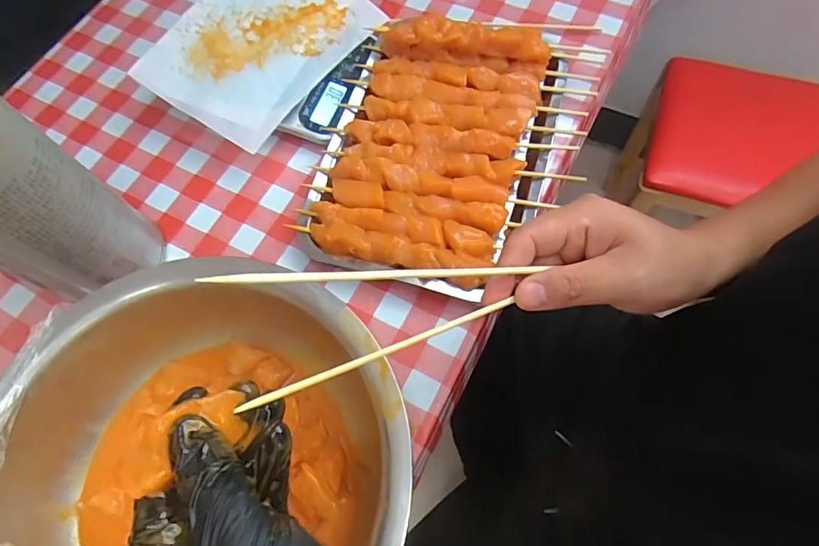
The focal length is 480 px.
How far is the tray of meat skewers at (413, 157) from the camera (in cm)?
45.8
